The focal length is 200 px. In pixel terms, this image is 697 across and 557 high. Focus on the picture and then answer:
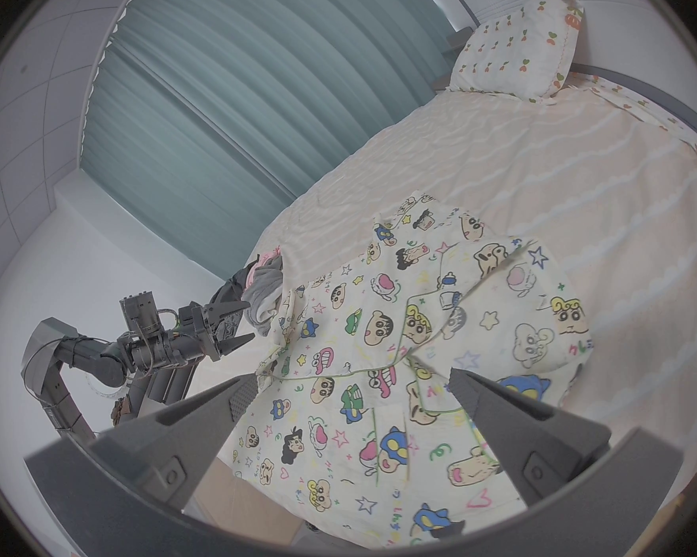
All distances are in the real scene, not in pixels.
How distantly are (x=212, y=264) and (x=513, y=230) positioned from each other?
2801mm

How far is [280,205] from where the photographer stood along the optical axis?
1.681 meters

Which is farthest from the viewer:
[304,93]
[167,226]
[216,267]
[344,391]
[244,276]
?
[216,267]

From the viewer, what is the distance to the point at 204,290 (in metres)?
2.274

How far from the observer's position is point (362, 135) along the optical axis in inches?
49.60

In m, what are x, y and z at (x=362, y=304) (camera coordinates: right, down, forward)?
(0.024, 0.043, 0.343)

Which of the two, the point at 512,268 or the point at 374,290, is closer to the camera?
the point at 512,268

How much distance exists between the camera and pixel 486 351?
0.597 feet

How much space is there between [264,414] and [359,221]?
0.501 metres

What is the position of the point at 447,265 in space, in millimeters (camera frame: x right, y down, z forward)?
(132, -17, 256)

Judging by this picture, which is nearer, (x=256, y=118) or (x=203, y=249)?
(x=256, y=118)

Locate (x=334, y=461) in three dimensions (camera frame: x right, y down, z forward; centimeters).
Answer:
(-1.8, 23.6, 21.1)

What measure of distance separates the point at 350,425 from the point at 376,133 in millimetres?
1592

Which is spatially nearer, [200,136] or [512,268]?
[512,268]

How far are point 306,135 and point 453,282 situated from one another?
150.8cm

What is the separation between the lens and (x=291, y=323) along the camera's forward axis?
17.85 inches

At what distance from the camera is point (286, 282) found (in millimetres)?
627

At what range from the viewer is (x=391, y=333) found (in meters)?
0.279

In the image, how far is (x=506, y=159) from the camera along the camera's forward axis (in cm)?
29.1

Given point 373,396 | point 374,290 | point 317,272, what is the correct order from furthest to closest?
point 317,272
point 374,290
point 373,396

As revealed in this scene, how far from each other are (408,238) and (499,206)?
0.163 meters

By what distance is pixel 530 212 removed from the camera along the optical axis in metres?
0.215

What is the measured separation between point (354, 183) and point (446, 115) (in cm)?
43.5
